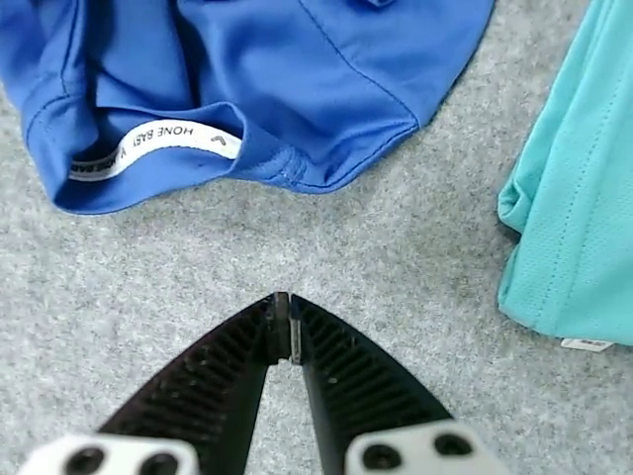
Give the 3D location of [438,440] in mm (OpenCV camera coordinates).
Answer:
(23, 36, 78)

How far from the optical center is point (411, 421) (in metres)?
0.083

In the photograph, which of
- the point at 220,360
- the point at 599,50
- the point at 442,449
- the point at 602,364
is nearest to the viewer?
the point at 442,449

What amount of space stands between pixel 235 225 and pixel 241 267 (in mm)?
18

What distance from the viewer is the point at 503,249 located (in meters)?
0.163

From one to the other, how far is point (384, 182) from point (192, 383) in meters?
0.102

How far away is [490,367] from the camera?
172 mm

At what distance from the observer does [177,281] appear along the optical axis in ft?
0.619

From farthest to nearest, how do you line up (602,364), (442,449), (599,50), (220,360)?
(602,364)
(599,50)
(220,360)
(442,449)

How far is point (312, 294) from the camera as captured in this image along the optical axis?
0.590ft

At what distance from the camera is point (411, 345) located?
0.176 meters

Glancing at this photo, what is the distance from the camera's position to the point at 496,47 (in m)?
0.151

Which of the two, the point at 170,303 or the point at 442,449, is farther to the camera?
the point at 170,303

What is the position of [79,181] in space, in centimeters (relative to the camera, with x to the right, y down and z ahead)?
(-8.4, -1.9, 16.9)

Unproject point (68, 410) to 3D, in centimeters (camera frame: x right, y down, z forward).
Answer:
(-11.0, 8.3, 21.1)

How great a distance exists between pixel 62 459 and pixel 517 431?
0.538ft

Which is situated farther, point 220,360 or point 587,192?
point 587,192

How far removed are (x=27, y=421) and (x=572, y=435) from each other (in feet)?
0.786

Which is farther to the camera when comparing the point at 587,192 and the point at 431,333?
the point at 431,333

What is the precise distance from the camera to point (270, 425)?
0.636 feet

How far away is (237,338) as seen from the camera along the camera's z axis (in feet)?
0.368

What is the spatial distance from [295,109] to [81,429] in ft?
0.582

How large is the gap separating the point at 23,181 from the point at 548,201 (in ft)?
0.667
